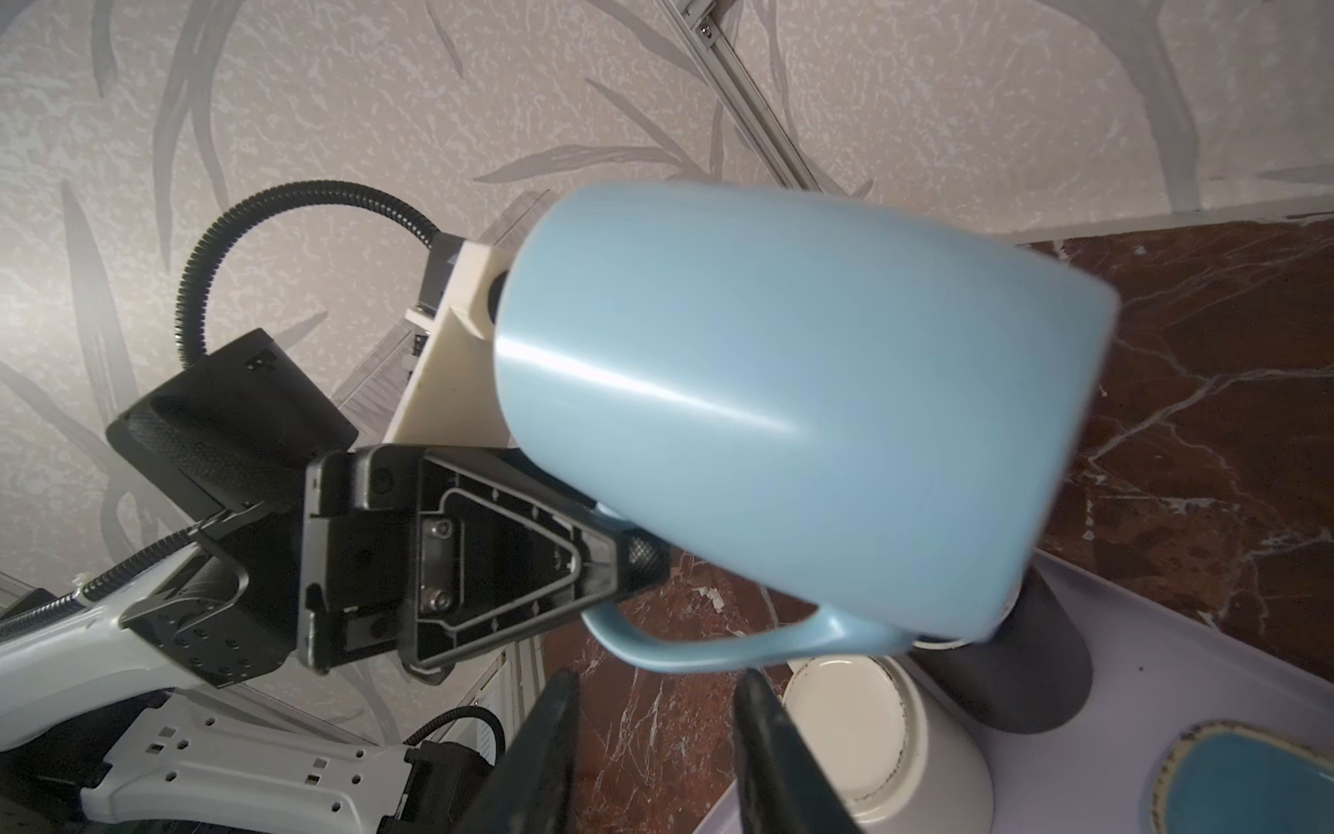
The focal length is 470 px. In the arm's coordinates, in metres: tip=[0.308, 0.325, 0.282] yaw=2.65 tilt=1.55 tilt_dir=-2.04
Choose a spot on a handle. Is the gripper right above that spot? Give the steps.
Handle: pixel (720, 648)
Going straight down, the gripper lands: below the image
Gap right in the image: about 0.006 m
Gap up in the image: about 0.018 m
Image right, in the arm's axes = (cos(yaw), sin(yaw)) = (cos(2.65), sin(2.65)) = (-0.882, 0.472)
Image up, in the arm's axes = (-sin(yaw), cos(yaw)) = (-0.472, -0.882)
Move = gap right * image right + gap up * image up = 0.006 * (-0.882, 0.472) + 0.018 * (-0.472, -0.882) = (-0.014, -0.013) m
New position = tip + move = (0.308, 0.325) + (-0.014, -0.013) = (0.294, 0.312) m
Distance to move = sqrt((-0.014)^2 + (-0.013)^2) = 0.019 m
Lined up (within 0.02 m)? 0.019 < 0.02, so yes
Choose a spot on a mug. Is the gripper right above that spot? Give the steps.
Mug: pixel (793, 404)
Going straight down, the gripper lands: below the image
Gap right in the image: about 0.056 m
Gap up in the image: about 0.006 m
Image right, in the arm's axes = (cos(yaw), sin(yaw)) = (cos(2.65), sin(2.65)) = (-0.882, 0.472)
Image up, in the arm's axes = (-sin(yaw), cos(yaw)) = (-0.472, -0.882)
Move = gap right * image right + gap up * image up = 0.056 * (-0.882, 0.472) + 0.006 * (-0.472, -0.882) = (-0.052, 0.021) m
New position = tip + move = (0.308, 0.325) + (-0.052, 0.021) = (0.256, 0.346) m
Distance to move = sqrt((-0.052)^2 + 0.021^2) = 0.056 m
Lined up (within 0.02 m)? 0.056 >= 0.02, so no
